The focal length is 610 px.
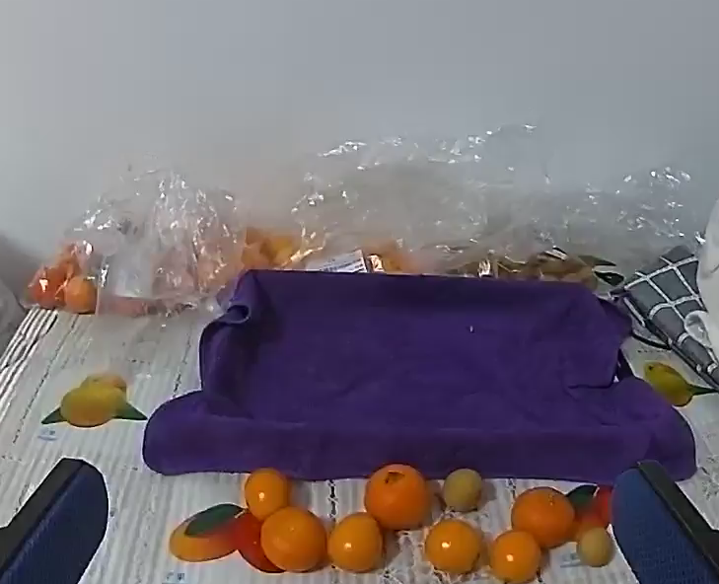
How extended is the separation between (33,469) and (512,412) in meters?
0.368

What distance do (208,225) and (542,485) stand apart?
1.258 feet

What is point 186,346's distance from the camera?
52.6 centimetres

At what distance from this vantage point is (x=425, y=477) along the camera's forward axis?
403 millimetres

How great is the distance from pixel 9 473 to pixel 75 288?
22.0 cm

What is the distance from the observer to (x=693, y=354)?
489mm

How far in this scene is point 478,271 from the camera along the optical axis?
596mm

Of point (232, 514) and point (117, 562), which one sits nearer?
point (117, 562)

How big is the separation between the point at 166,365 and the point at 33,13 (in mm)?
416

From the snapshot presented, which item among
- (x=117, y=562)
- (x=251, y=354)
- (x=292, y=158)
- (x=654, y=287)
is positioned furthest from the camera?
(x=292, y=158)

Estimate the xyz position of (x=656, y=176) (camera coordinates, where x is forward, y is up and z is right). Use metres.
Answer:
(0.585, 0.124, 0.317)

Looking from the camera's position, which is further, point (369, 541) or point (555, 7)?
point (555, 7)

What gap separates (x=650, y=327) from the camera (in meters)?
0.558

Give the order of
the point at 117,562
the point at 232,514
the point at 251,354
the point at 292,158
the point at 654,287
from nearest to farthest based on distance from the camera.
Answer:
the point at 117,562
the point at 232,514
the point at 251,354
the point at 654,287
the point at 292,158

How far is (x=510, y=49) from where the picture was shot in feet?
1.943

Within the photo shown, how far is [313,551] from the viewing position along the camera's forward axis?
331mm

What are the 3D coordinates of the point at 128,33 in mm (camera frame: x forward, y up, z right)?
(565, 273, -243)

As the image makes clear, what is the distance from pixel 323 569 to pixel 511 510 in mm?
132

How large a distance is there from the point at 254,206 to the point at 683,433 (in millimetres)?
461

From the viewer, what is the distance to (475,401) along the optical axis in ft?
1.534

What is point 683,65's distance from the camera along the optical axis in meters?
0.599

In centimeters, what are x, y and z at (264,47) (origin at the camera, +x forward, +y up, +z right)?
(58.2, 25.1, -9.7)

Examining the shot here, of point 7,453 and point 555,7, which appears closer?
point 7,453
